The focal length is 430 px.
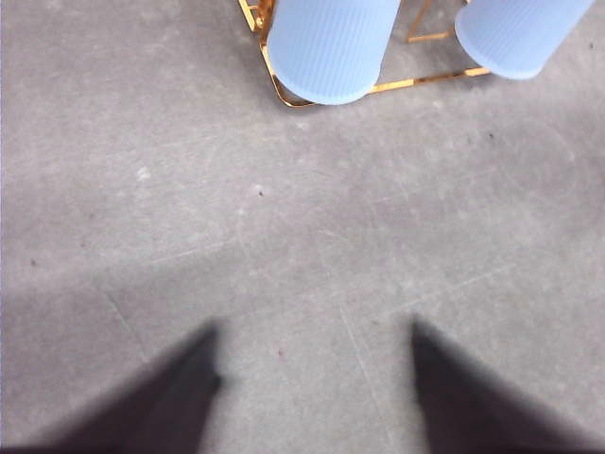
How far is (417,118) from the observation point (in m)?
0.37

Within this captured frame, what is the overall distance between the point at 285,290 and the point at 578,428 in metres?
0.23

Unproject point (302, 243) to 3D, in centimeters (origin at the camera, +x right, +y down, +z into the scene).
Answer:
(-0.9, 1.2, 30.5)

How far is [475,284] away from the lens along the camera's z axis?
1.072 ft

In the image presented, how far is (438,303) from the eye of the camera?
314 millimetres

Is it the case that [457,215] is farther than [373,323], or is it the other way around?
[457,215]

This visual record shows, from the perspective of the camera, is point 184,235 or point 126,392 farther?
point 184,235

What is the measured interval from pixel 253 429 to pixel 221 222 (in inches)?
5.22

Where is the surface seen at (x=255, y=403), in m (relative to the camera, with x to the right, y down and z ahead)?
(-0.036, 0.107, 0.261)

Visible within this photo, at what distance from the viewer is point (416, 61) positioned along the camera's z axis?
1.288ft

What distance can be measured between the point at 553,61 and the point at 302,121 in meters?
0.28

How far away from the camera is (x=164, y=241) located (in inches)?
11.11

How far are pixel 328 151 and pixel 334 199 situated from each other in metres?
0.04

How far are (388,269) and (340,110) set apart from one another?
137 millimetres

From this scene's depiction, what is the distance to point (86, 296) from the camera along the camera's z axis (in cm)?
25.9

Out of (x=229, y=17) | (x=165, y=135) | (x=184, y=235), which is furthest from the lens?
(x=229, y=17)

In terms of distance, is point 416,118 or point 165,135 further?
point 416,118

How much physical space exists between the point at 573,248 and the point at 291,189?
242 mm

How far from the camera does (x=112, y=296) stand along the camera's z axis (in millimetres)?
263

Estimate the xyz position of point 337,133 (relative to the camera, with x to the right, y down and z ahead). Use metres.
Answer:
(0.018, -0.074, 0.345)

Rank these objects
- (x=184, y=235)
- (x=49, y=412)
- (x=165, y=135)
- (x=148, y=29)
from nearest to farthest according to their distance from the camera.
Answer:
(x=49, y=412) < (x=184, y=235) < (x=165, y=135) < (x=148, y=29)

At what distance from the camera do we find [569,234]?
1.200ft

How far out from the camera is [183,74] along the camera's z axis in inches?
13.00
